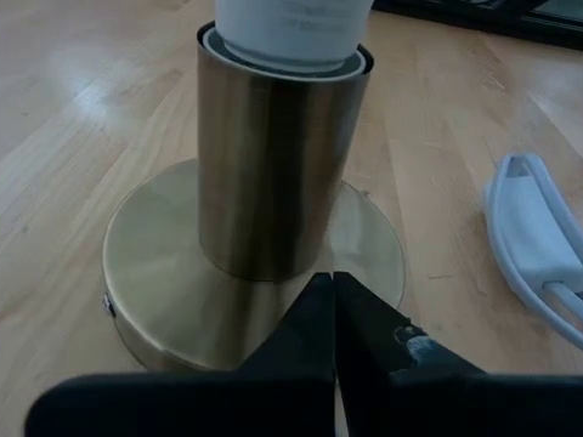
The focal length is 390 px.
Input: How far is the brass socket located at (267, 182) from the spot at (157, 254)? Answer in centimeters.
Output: 4 cm.
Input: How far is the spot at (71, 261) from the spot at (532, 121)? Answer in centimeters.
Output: 30 cm.
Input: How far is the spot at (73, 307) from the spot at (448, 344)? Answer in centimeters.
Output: 12 cm.
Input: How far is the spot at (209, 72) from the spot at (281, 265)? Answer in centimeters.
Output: 5 cm.
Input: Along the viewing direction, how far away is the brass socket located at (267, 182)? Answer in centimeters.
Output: 9 cm.
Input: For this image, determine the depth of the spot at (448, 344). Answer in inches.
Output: 5 in.
